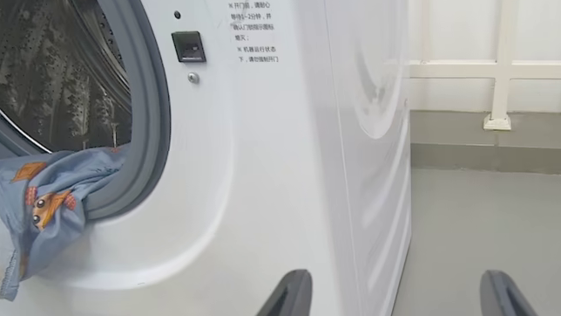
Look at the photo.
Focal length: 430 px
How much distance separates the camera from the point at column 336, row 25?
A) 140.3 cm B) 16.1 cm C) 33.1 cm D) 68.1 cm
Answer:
C
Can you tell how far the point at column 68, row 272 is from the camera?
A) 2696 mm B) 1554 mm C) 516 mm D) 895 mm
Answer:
C
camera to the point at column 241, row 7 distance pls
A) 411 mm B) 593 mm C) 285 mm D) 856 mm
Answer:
C
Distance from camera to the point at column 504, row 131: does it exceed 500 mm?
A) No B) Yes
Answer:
B
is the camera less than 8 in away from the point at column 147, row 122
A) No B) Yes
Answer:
A
